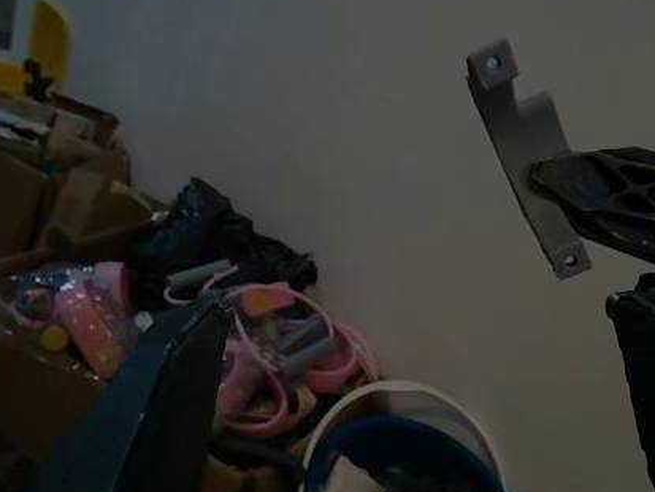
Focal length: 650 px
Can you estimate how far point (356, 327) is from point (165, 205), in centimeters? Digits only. 54
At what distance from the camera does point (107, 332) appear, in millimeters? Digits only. 845
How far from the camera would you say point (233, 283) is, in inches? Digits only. 41
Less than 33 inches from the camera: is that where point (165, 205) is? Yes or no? no
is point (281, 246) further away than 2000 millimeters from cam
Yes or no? no
